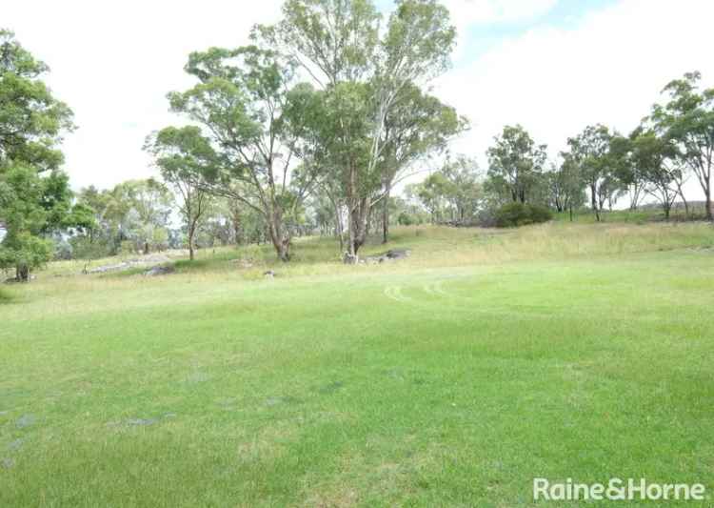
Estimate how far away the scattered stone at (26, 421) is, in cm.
482.4
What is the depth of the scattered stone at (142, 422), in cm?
466.8
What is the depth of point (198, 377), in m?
6.031
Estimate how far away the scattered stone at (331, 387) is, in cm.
532.0
